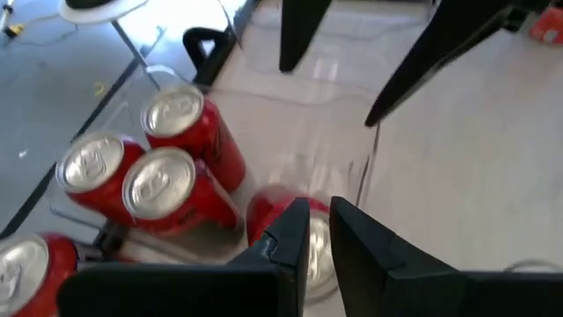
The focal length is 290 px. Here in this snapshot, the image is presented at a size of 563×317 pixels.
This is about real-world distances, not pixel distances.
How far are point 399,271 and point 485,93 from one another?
1.280 ft

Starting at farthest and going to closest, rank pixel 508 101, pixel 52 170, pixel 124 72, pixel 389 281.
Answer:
pixel 124 72 → pixel 52 170 → pixel 508 101 → pixel 389 281

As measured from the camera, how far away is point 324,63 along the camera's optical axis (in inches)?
16.33

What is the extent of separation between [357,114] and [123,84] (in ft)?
6.013

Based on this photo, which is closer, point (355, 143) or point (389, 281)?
point (389, 281)

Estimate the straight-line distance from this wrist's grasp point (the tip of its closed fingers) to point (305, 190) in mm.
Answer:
212

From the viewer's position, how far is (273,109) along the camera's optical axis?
1.264 feet

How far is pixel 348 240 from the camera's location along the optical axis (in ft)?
0.252

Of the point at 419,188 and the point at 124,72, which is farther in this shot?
the point at 124,72

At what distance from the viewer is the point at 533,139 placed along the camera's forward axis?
1.030 ft

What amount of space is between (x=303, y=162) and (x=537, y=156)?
0.252 m

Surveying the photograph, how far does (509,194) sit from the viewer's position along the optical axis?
28.9cm

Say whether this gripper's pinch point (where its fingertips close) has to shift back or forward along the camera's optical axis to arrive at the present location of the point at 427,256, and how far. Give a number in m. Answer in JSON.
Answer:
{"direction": "back", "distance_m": 0.047}

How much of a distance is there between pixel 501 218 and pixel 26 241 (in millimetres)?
403

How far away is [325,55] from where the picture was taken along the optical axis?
0.423 meters

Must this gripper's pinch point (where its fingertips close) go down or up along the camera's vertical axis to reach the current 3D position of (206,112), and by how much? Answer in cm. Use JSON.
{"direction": "up", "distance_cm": 5.9}

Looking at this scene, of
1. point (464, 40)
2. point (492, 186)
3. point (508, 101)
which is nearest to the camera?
point (464, 40)

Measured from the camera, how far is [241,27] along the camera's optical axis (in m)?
0.477

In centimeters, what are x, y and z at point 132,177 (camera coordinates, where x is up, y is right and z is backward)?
(-1.1, -10.8, -20.1)

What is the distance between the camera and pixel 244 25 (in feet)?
1.578

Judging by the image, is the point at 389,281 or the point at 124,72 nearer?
the point at 389,281

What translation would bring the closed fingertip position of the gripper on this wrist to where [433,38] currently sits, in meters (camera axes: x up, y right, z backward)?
(0.069, 0.051, -0.005)

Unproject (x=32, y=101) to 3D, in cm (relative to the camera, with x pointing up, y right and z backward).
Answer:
(38.4, -161.5, -180.5)

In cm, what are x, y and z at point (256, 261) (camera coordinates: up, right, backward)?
(-2.1, -0.6, -6.0)

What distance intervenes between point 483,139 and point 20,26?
3.223 metres

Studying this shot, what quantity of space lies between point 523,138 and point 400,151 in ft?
0.443

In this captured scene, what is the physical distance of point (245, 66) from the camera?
435mm
